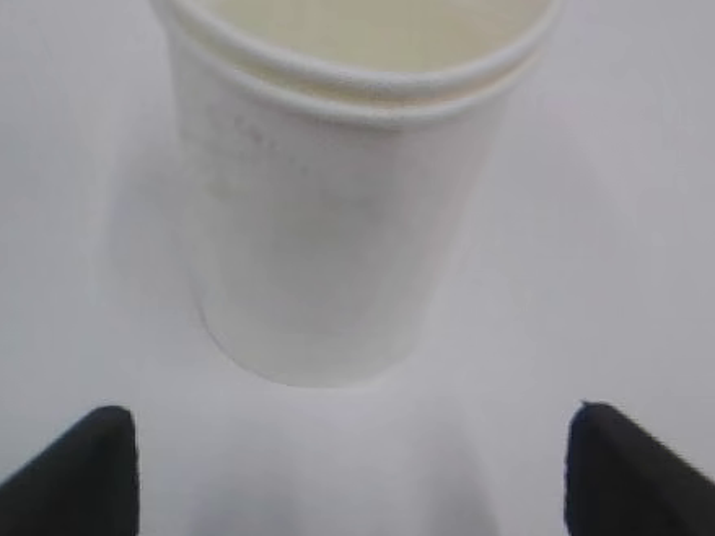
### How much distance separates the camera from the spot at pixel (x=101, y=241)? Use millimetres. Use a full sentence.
The depth of the spot at pixel (x=101, y=241) is 188 millimetres.

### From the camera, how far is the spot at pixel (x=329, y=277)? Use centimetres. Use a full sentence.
Along the camera's viewing axis, the spot at pixel (x=329, y=277) is 14.1 centimetres out.

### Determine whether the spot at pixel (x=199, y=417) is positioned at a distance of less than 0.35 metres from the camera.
yes

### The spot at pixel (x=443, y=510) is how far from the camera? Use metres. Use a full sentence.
In camera coordinates, the spot at pixel (x=443, y=510) has a depth of 0.152 metres.

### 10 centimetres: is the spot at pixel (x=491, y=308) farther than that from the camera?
yes

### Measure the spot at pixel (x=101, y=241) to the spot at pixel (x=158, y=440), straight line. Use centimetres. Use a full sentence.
As the crow flies, the spot at pixel (x=101, y=241) to the spot at pixel (x=158, y=440) is 5.6 centimetres.

